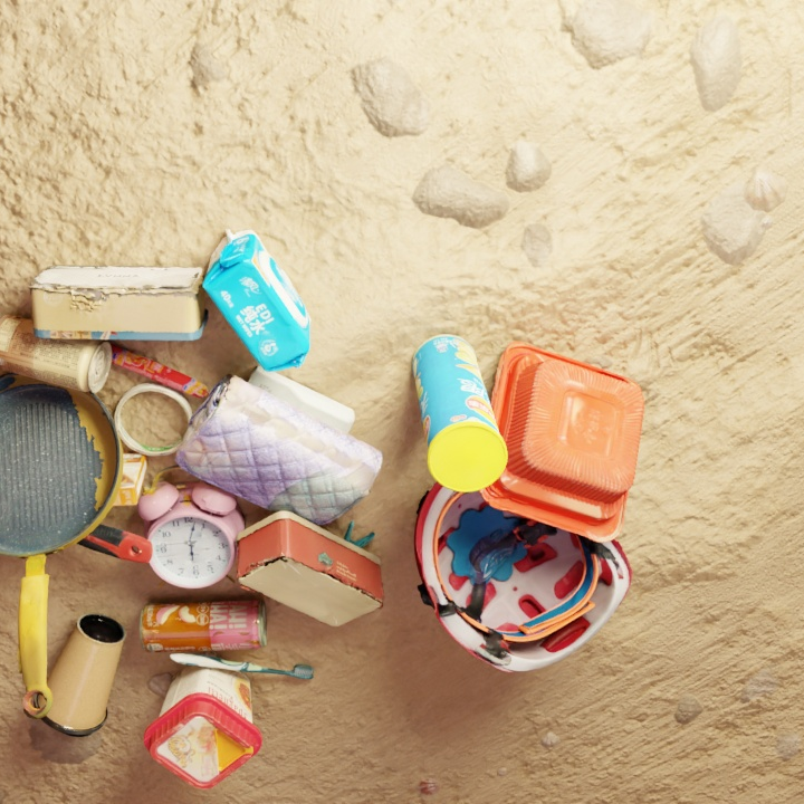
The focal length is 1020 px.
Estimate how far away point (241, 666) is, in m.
1.243
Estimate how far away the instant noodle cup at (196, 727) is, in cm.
124.6
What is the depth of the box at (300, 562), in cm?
114.2
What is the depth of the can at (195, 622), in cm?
122.7
